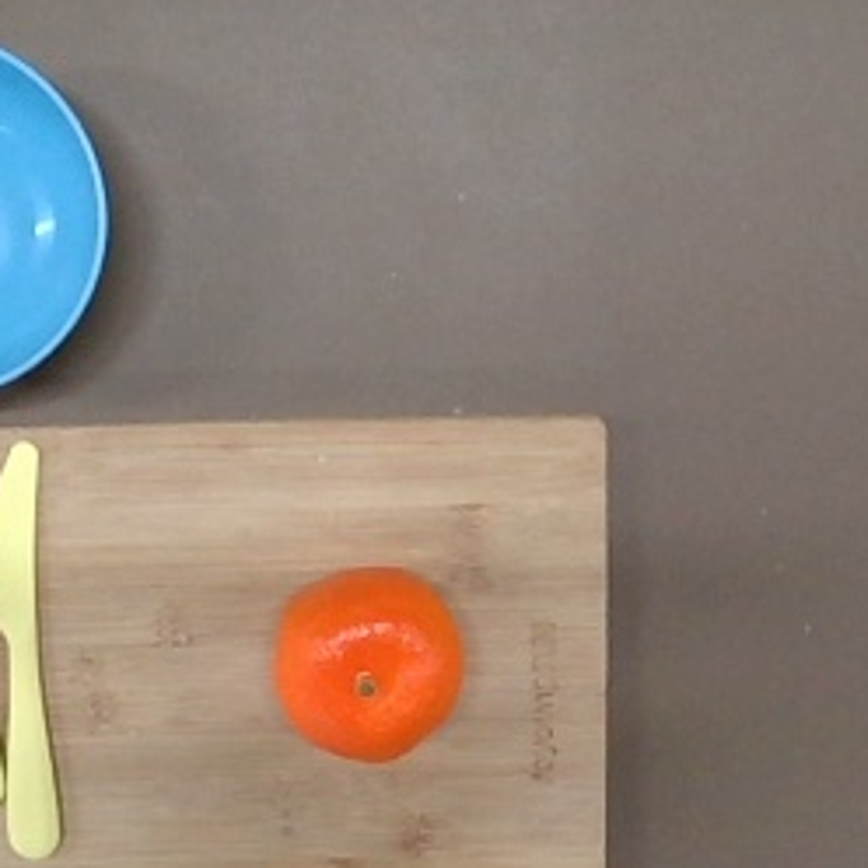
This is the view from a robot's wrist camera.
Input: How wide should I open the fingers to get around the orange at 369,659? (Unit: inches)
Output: 2.8in
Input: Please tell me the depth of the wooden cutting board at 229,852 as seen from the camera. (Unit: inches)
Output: 22.4in
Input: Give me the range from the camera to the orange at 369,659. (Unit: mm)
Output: 499mm
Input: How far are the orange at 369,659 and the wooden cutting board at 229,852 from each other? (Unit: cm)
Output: 12.9cm
